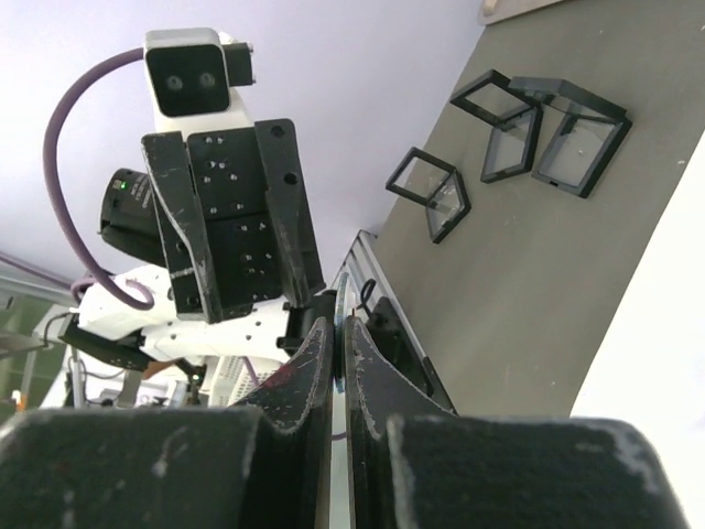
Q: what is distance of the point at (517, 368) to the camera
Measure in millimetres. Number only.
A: 380
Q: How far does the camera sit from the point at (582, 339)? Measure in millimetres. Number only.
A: 329
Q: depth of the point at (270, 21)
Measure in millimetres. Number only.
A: 609
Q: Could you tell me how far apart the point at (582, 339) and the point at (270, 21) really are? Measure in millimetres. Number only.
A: 574
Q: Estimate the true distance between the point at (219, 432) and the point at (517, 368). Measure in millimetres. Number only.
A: 387
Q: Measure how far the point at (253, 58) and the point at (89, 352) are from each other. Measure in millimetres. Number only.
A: 456
